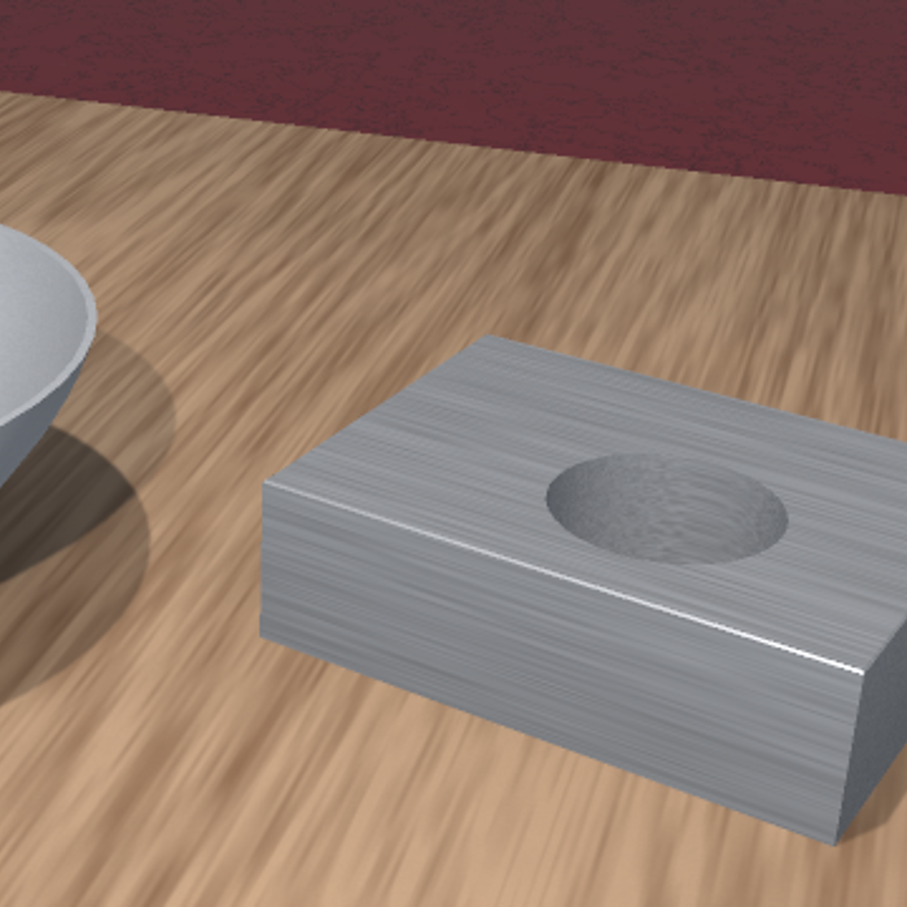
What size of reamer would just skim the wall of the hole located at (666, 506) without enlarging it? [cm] 5.0 cm
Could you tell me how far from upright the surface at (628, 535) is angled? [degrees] 0 deg
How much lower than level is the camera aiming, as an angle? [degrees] 26 deg
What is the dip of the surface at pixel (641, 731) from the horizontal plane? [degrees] 90 deg
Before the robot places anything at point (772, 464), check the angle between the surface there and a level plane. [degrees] 0 deg
